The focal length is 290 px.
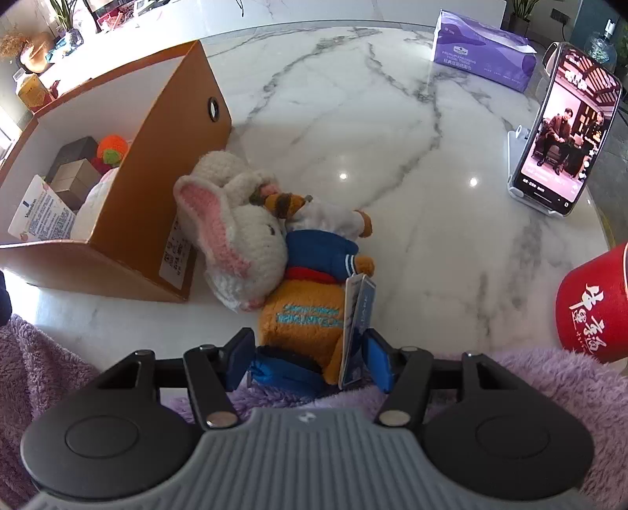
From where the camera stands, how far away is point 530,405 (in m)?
0.053

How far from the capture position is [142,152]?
137 mm

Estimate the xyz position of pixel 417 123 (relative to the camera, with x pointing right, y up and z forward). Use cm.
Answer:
(10.2, 15.6, 26.6)

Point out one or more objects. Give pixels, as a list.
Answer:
- stand (515, 160)
- red mug (593, 302)
- white knitted rabbit (243, 239)
- purple tissue box (483, 55)

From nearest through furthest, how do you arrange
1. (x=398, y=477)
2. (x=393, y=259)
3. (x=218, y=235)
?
(x=398, y=477) → (x=218, y=235) → (x=393, y=259)

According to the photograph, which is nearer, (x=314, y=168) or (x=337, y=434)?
(x=337, y=434)

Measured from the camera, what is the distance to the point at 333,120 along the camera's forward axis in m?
0.270

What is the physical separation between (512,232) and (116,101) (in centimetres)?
41.3

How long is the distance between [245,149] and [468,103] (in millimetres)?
263

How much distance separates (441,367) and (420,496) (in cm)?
5.7

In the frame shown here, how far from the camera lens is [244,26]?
32.5cm

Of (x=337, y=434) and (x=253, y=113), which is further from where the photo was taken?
(x=253, y=113)

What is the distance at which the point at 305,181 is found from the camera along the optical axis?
0.248 metres

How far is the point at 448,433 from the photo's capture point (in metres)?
0.050

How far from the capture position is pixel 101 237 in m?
0.114

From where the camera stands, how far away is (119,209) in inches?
4.92

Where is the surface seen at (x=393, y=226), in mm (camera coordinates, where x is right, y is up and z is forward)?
(60, 37, 231)

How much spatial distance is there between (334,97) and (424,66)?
14.6cm
